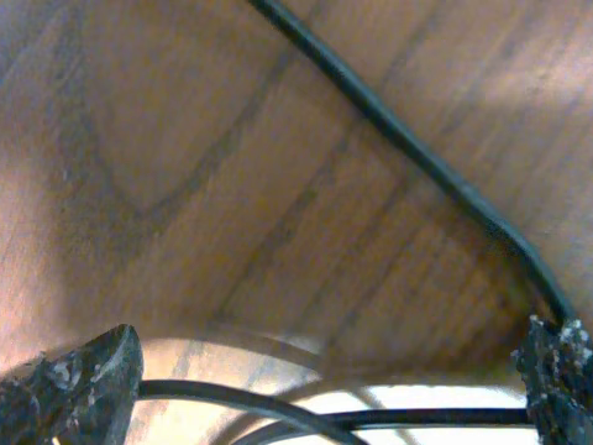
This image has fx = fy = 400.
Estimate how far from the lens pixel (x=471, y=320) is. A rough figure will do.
4 inches

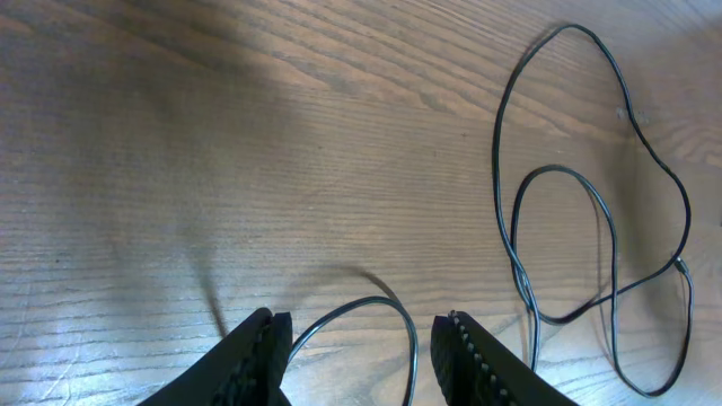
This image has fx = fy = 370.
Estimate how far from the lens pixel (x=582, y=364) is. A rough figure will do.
16 inches

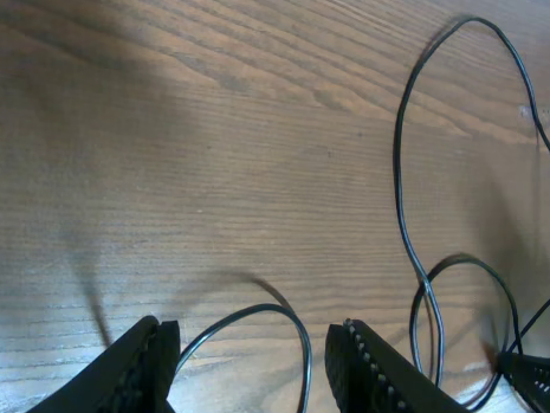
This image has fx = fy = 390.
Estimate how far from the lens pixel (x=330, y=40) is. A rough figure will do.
12 inches

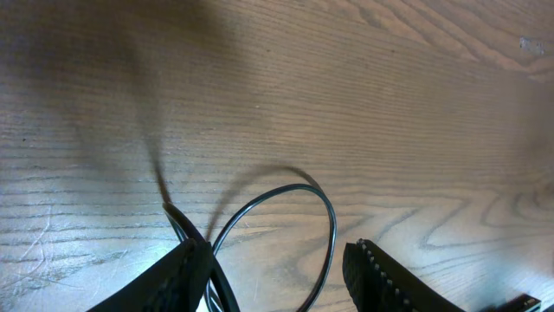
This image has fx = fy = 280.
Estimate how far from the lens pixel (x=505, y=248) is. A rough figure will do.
18 inches

